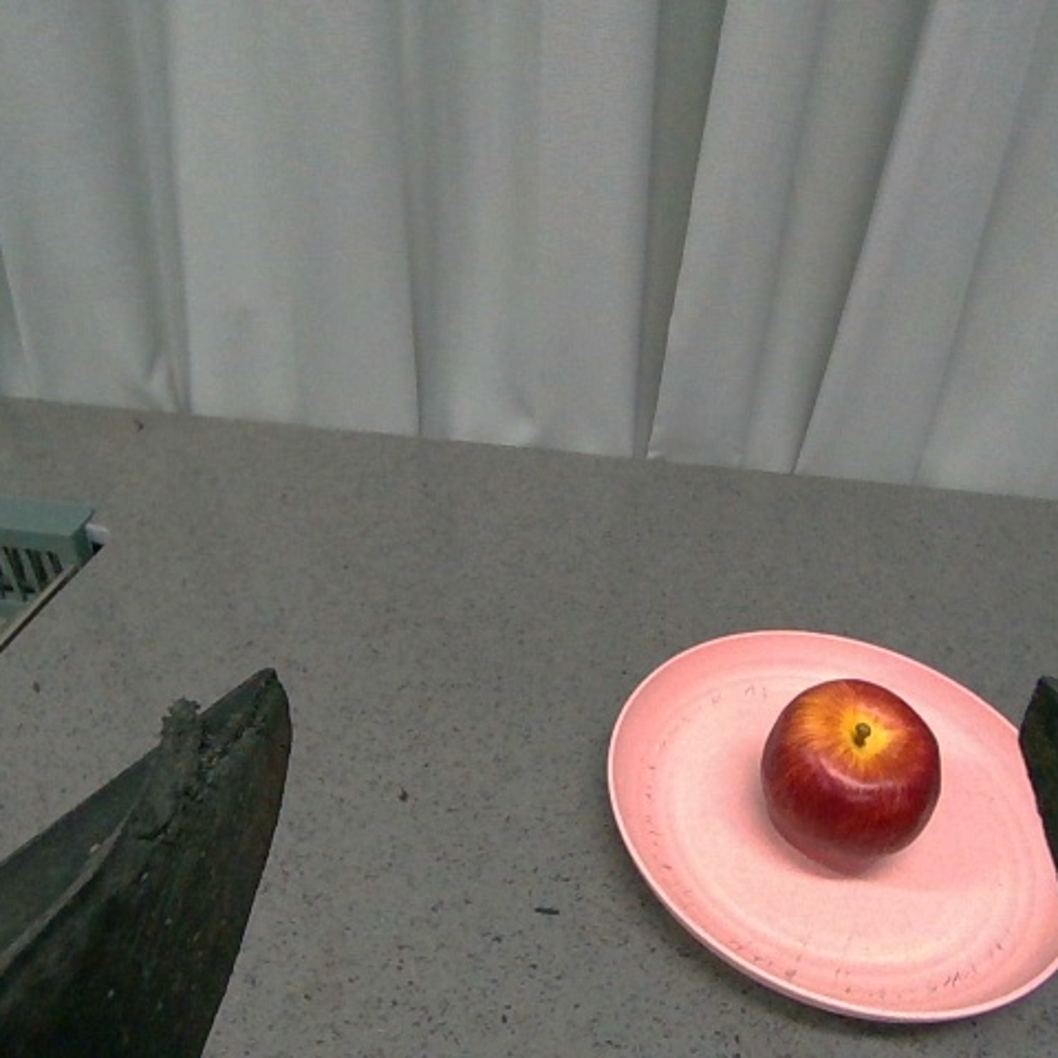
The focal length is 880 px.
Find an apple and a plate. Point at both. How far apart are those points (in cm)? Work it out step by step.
Apple: at (849, 761), depth ~ 38.2 cm
Plate: at (953, 926), depth ~ 39.2 cm
Gap in the image plane ~ 9.2 cm
Depth gap = 39.2 - 38.2 = 1.0 cm
Total distance = sqrt(gap in the image plane**2 + depth gap**2) = sqrt(9.2**2 + 1.0**2) = 9.3 cm
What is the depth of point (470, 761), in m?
0.464
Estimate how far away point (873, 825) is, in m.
0.375
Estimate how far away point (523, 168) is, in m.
0.644
